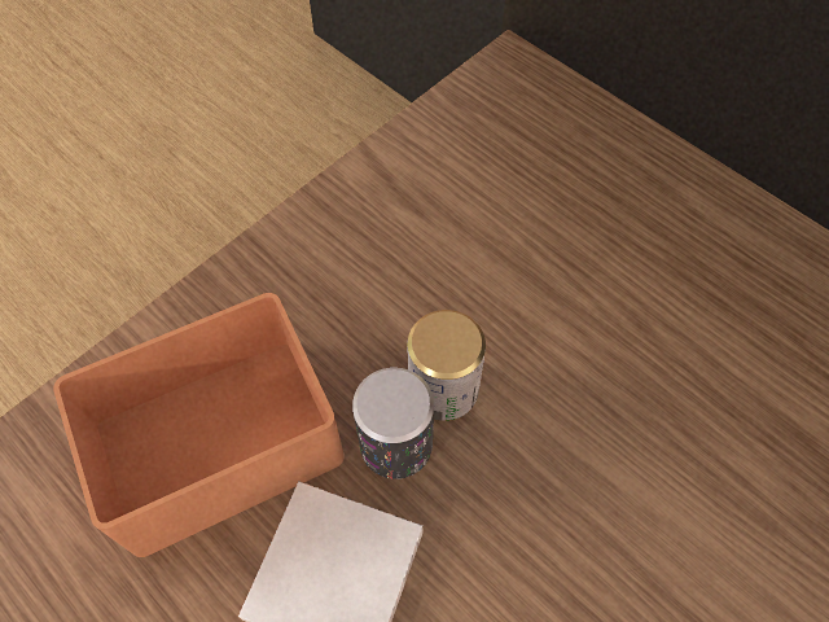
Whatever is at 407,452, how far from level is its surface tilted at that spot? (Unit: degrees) 90
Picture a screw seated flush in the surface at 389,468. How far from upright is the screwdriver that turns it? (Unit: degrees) 90
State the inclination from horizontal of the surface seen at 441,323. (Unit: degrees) 0
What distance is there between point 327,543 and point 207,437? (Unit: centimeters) 17.3
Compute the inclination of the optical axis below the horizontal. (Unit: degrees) 60
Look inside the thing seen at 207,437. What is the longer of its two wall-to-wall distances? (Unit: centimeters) 21.2
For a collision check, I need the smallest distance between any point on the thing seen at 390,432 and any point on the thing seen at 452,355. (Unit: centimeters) 0.5
